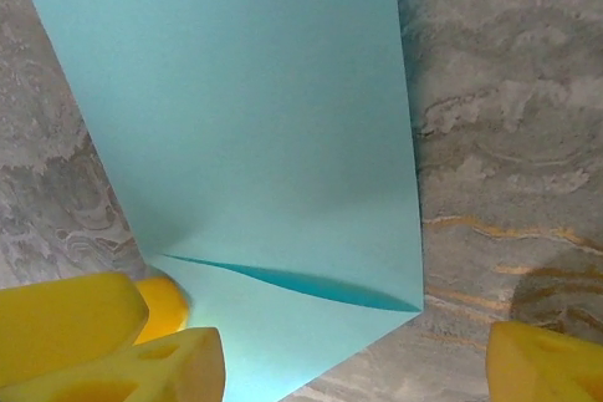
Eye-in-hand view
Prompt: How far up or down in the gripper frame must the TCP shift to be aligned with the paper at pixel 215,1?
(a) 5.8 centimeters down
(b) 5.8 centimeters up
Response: (b) 5.8 centimeters up

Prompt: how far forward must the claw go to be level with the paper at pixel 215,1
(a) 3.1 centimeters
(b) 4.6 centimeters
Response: (b) 4.6 centimeters

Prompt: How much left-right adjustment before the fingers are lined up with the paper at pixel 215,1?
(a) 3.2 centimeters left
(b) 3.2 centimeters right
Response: (a) 3.2 centimeters left

